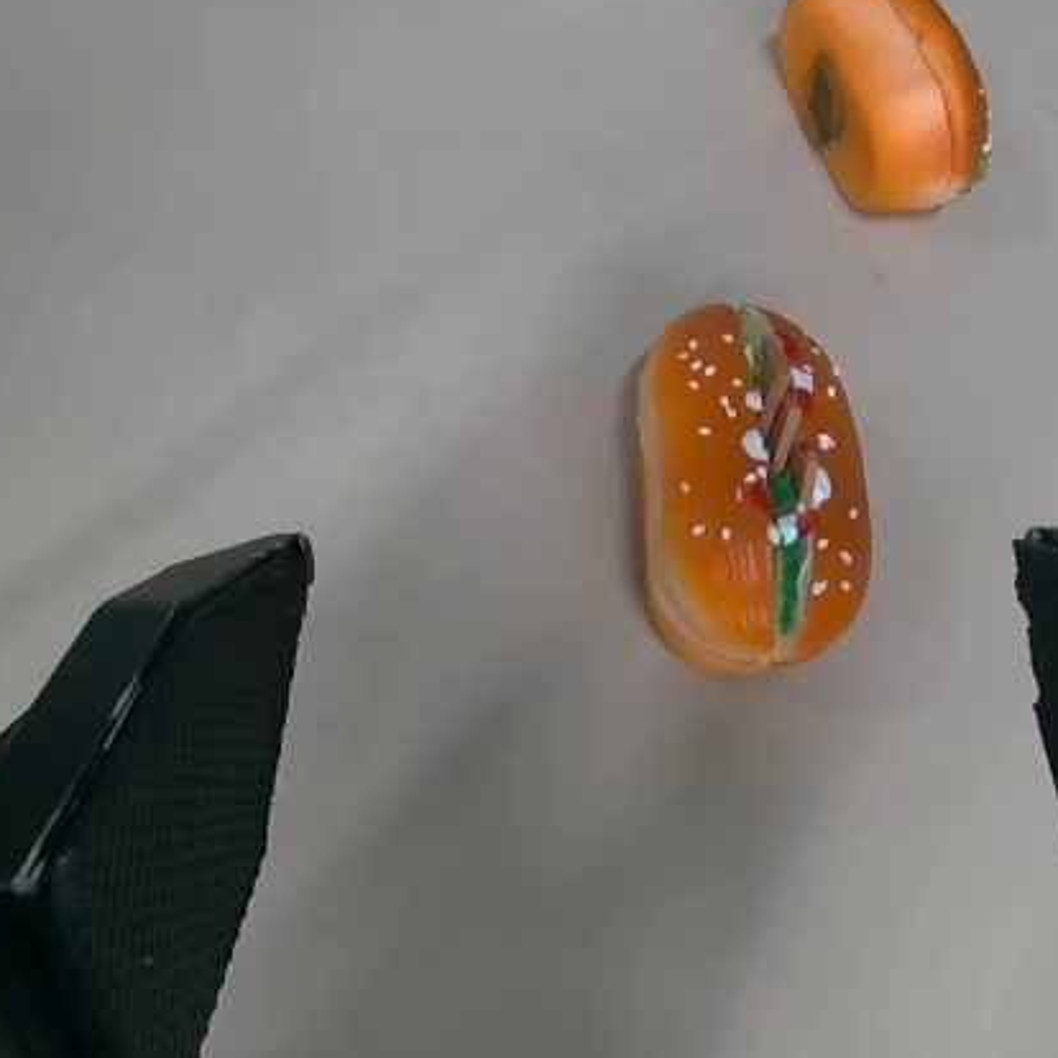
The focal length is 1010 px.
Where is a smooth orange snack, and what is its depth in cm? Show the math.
Position in the image: (880, 75)
Edge pixels: (806, 125), (967, 54)
Apparent size = √((967 - 806)² + (125 - 54)²) = 176 px
Real size ≈ 4.7 cm
Distance from the camera = focal length × real size / apparent size = 1010 × 4.7 / 176 = 27.0 cm
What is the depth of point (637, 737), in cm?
19.7
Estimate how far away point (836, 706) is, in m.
0.206
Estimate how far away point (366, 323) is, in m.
0.235
